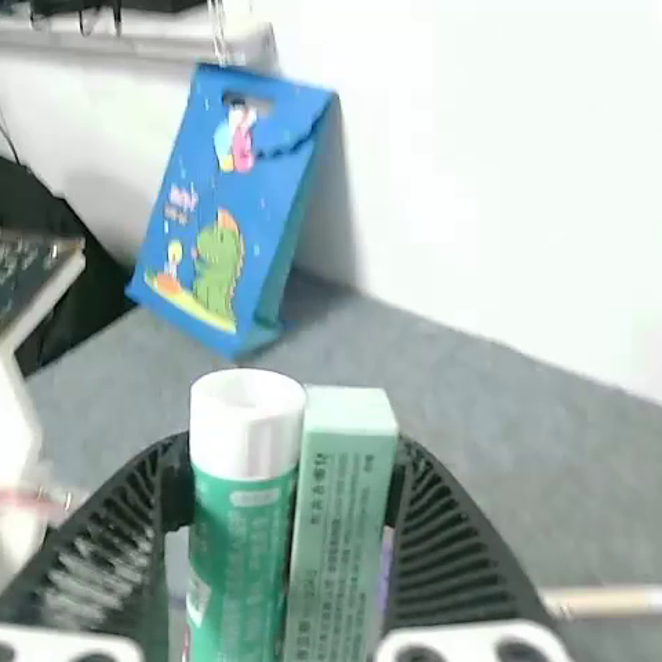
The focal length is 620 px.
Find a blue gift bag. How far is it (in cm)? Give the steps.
Location: (232, 207)
Opposite edges: (195, 337), (265, 75)
Apparent size = sqrt((265 - 195)^2 + (337 - 75)^2) = 271 px
Physical size ≈ 27.0 cm
Depth = focal length * physical size / apparent size = 620 * 27.0 / 271 = 61.8 cm
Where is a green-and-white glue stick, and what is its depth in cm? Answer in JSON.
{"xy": [240, 531], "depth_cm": 11.8}
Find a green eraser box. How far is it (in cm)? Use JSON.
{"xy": [337, 517], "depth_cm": 12.2}
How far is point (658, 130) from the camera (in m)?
0.402
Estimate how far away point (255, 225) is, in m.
0.601
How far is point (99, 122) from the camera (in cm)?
92.9
